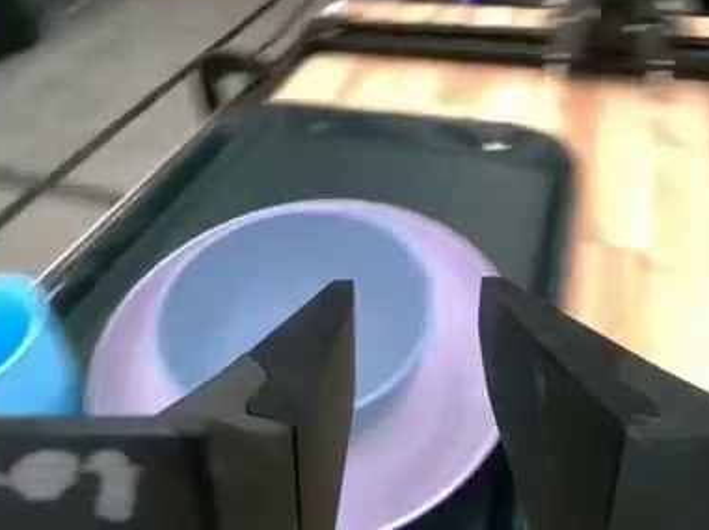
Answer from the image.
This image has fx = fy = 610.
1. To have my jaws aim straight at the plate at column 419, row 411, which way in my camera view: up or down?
Down.
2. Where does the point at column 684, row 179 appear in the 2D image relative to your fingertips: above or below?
In the 2D image, the point at column 684, row 179 is above the fingertips.
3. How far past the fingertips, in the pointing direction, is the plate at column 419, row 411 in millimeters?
It's 183 mm.
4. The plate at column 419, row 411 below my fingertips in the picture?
Yes.
